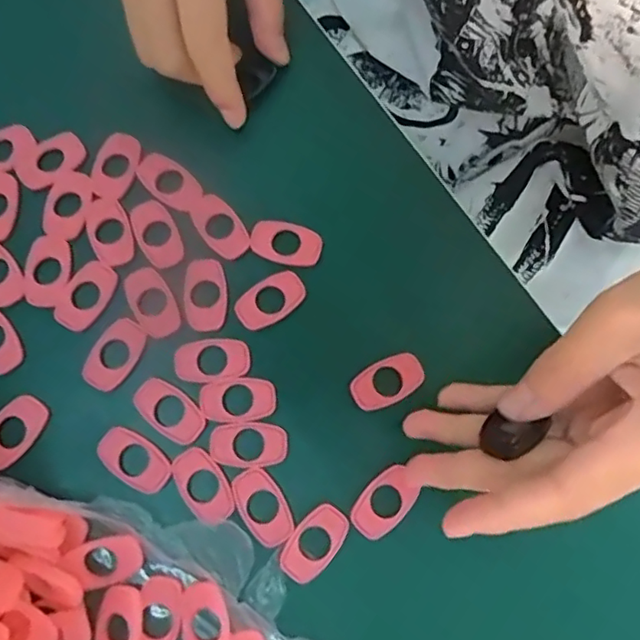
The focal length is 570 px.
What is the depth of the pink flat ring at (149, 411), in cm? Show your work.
Edges: (140, 386), (199, 435)
Physical size ≈ 3.3 cm
Size in pixels = √((199 - 140)² + (435 - 386)²) = 77 px
Distance from the camera = focal length · physical size / size in pixels = 570 · 3.3 / 77 = 24.4 cm
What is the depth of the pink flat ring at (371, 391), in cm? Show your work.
Edges: (352, 399), (421, 364)
Physical size ≈ 3.4 cm
Size in pixels = √((421 - 352)² + (399 - 364)²) = 77 px
Distance from the camera = focal length · physical size / size in pixels = 570 · 3.4 / 77 = 25.2 cm
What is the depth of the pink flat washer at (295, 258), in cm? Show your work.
Edges: (250, 235), (321, 252)
Physical size ≈ 3.4 cm
Size in pixels = √((321 - 250)² + (252 - 235)²) = 73 px
Distance from the camera = focal length · physical size / size in pixels = 570 · 3.4 / 73 = 26.5 cm
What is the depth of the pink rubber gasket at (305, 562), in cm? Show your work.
Edges: (338, 510), (288, 576)
Physical size ≈ 3.4 cm
Size in pixels = √((338 - 288)² + (576 - 510)²) = 83 px
Distance from the camera = focal length · physical size / size in pixels = 570 · 3.4 / 83 = 23.3 cm
